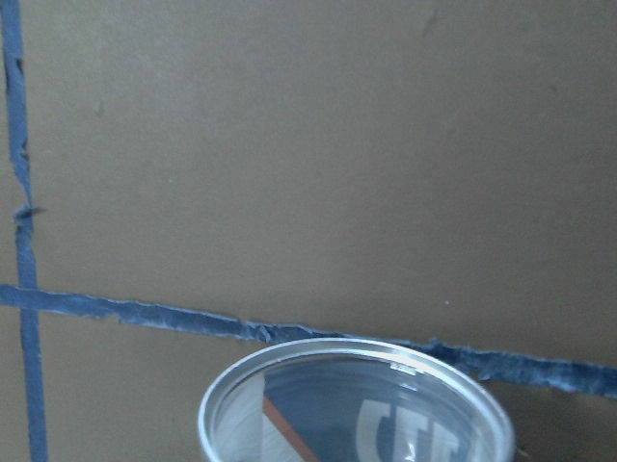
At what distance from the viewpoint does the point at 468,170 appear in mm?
141

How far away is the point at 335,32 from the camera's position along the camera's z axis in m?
0.146

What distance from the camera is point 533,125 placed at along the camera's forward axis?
0.442ft

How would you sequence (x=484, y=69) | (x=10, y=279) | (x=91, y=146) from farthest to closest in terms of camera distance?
1. (x=10, y=279)
2. (x=91, y=146)
3. (x=484, y=69)

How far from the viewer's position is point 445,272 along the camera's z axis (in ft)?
0.482

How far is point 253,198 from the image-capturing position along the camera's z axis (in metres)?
0.162

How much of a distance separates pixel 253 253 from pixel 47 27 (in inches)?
4.77

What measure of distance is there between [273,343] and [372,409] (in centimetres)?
4.3

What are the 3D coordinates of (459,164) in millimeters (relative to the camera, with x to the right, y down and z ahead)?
(47, -22, 142)

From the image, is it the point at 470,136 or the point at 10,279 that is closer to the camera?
the point at 470,136

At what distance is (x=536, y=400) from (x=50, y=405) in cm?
19.9

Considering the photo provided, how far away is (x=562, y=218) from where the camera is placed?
136 millimetres

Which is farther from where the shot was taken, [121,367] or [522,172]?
[121,367]

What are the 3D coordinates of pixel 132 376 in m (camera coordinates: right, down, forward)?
(-0.073, 0.060, 0.186)

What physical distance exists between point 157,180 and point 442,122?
0.105 metres

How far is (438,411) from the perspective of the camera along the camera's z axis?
5.53 inches

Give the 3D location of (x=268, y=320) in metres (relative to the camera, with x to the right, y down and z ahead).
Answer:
(-0.015, 0.032, 0.166)

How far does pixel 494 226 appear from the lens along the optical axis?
0.141m

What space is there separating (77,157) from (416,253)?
13.7 centimetres

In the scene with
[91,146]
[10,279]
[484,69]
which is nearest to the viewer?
[484,69]

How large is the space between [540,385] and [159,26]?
0.180m

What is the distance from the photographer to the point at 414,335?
153 mm

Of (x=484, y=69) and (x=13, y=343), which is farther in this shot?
(x=13, y=343)
